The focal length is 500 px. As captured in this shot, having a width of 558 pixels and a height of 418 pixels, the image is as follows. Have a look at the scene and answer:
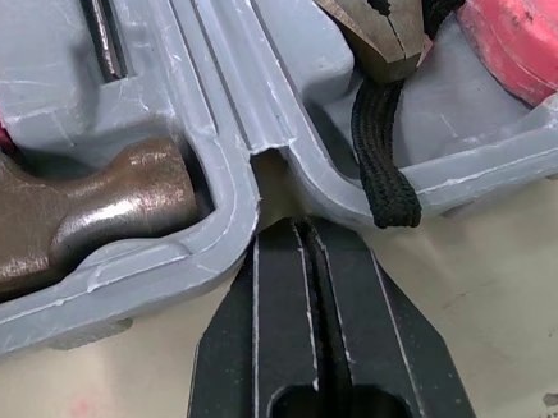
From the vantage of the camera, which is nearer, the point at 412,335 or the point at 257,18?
the point at 412,335

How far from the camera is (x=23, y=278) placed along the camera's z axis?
0.264ft

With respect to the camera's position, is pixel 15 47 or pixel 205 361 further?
pixel 15 47

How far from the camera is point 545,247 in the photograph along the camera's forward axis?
10.6cm

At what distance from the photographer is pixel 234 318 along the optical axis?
7.0 cm

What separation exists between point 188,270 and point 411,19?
2.80 inches

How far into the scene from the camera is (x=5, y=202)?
84 mm

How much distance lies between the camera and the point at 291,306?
0.230 ft

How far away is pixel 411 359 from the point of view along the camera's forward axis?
0.063 m

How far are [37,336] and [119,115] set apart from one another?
0.046 meters

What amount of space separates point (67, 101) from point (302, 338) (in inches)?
2.57

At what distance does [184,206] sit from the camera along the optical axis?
0.086 meters

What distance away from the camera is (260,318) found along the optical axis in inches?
2.65

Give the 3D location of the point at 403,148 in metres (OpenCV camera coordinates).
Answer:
(0.026, -0.013, 0.105)

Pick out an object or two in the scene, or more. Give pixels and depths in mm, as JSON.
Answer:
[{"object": "steel-headed hammer", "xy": [33, 217], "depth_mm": 84}]

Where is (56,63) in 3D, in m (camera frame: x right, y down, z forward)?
(-0.045, -0.029, 0.098)

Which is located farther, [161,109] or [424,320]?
[161,109]

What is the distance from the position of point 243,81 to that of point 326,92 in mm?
17
